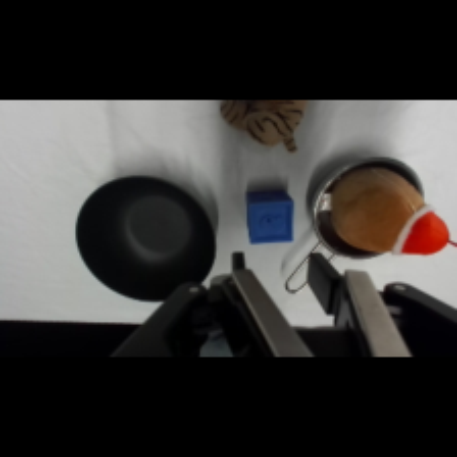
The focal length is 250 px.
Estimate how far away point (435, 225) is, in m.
0.264
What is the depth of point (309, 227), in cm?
36.9
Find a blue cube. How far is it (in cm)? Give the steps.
Pixel: (270, 215)
Endpoints: (247, 216), (292, 216)
Span in the image = 292 − 247 = 45 px
Real span ≈ 5.7 cm
Distance from the camera = focal length × real span ÷ span in the image = 250 × 5.7 ÷ 45 = 31.7 cm
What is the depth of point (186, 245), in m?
0.379
